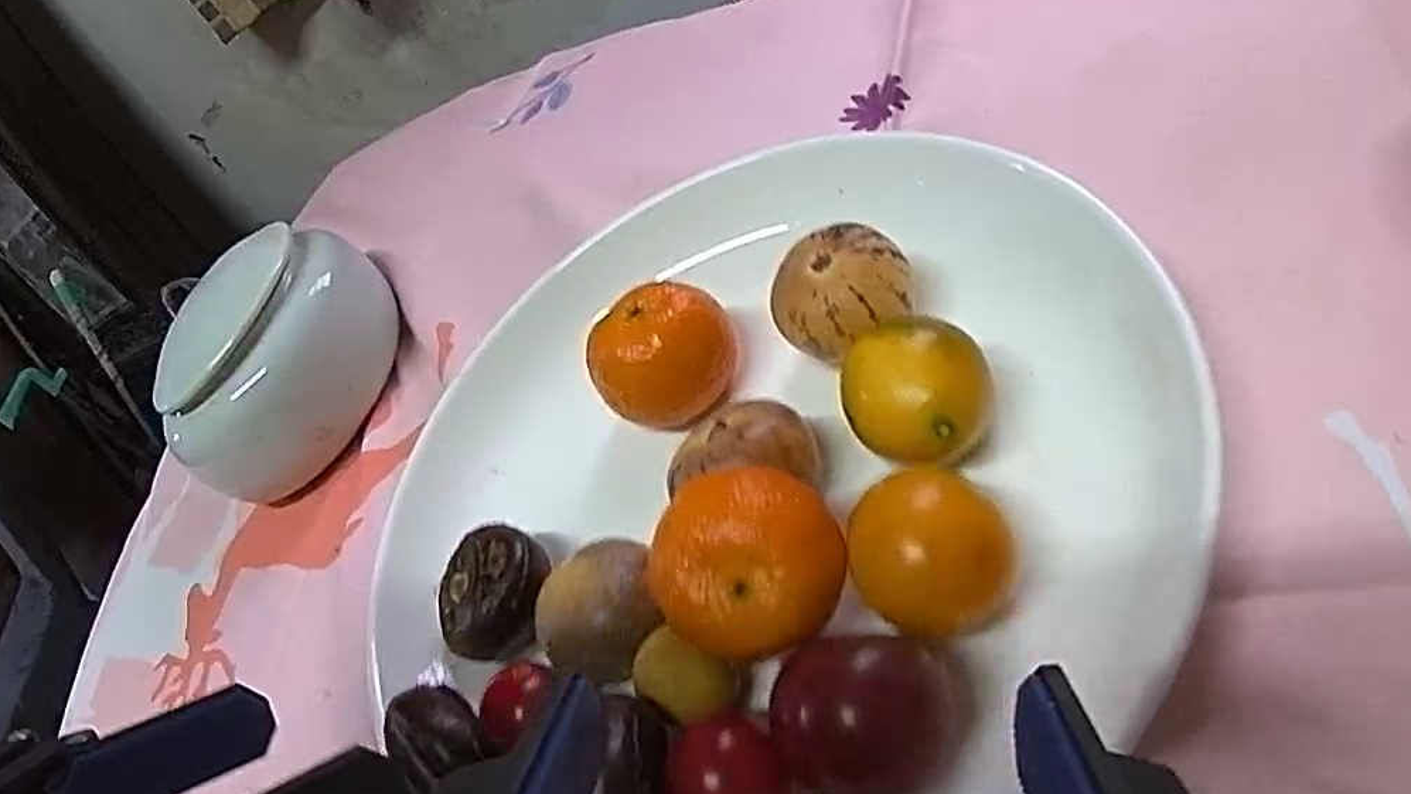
How wide is the large orange near column 749, row 554, so I know how far to open the claw? Answer in a sentence. Answer: The large orange near column 749, row 554 is roughly 0.045 m across.
What's the camera's distance to the large orange near column 749, row 554? Answer in a sentence. Answer: In this image, the depth of the large orange near column 749, row 554 is roughly 0.188 m.
